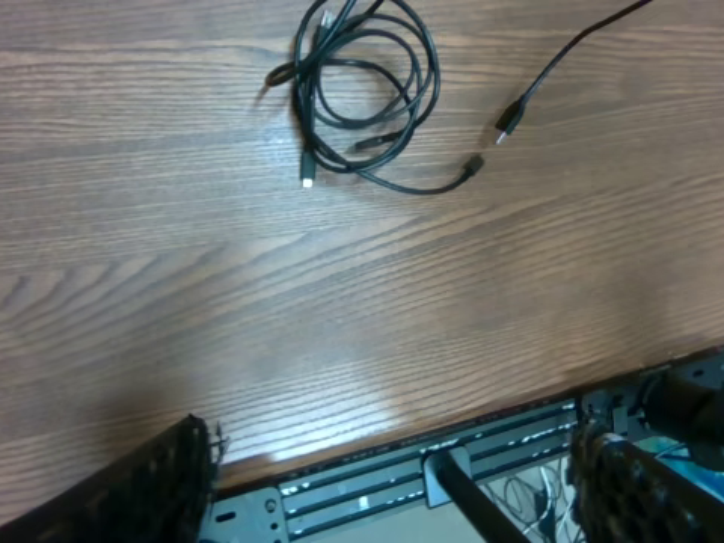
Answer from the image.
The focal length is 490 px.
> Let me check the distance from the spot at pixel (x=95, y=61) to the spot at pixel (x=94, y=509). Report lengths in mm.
Around 404 millimetres.
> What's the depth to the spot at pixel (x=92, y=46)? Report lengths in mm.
The spot at pixel (x=92, y=46) sits about 381 millimetres away.
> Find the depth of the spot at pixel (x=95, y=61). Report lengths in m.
Roughly 0.38 metres from the viewpoint.
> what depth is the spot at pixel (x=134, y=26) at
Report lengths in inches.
It's 15 inches away.
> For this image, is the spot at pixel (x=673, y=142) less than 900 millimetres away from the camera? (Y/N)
Y
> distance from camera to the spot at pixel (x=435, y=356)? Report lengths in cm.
Its depth is about 47 centimetres.
